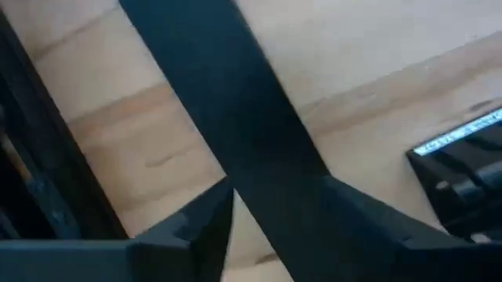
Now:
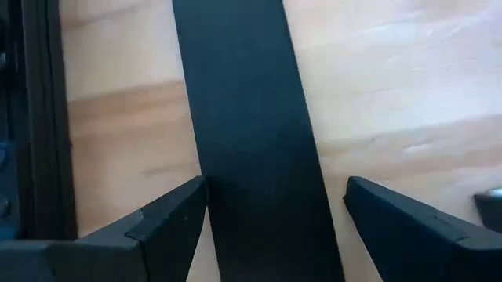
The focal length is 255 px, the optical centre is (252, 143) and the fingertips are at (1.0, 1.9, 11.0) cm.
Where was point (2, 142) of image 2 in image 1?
[35, 174]
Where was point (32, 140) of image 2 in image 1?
[55, 162]
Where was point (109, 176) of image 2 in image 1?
[126, 172]
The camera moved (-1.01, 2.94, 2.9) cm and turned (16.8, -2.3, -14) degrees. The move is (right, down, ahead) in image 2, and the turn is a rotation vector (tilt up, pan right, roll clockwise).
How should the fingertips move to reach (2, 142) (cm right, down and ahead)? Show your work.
Match in image 1: (35, 174)
Lens distortion: small
Without the rotation = (35, 174) rotated by (-16.8, 2.3, 14) degrees = (32, 196)
Disparity in y = 196 - 142 = 54 px
Pixels from centre = 196 - 143 = 53 px
Depth = (focal length * move down - pixels from centre * move ahead) / disparity = (255 * 2.94 - 53 * 2.9) / 54 = (749.7 - 153.7) / 54 = 596 / 54 = 11.0 cm
Right of the camera = (x - centre x) * depth / focal length = (2 - 252) * 11.0 / 255 = -10.8 cm
Down from the camera = (y - centre y) * depth / focal length = (142 - 143) * 11.0 / 255 = 0.0 cm
From the fingertips = (right, down, depth) - fingertips = (-10.8, 0.0, 11.0) - (1.0, 1.9, 11.0) = (-11.8, -1.9, 0.0) cm
Is that point where the fingertips would close? no
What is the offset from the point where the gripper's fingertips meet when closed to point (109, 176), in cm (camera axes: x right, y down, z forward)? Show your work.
Match in image 1: (126, 172)
Lens distortion: small
Without the rotation = (126, 172) rotated by (-16.8, 2.3, 14) degrees = (119, 218)
Disparity in y = 218 - 176 = 42 px
Pixels from centre = 218 - 143 = 75 px
Depth = (focal length * move down - pixels from centre * move ahead) / disparity = (255 * 2.94 - 75 * 2.9) / 42 = (749.7 - 217.5) / 42 = 532.2 / 42 = 12.7 cm
Right of the camera = (x - centre x) * depth / focal length = (109 - 252) * 12.7 / 255 = -7.1 cm
Down from the camera = (y - centre y) * depth / focal length = (176 - 143) * 12.7 / 255 = 1.6 cm
From the fingertips = (right, down, depth) - fingertips = (-7.1, 1.6, 12.7) - (1.0, 1.9, 11.0) = (-8.1, -0.3, 1.7) cm
Is that point where the fingertips would close? no
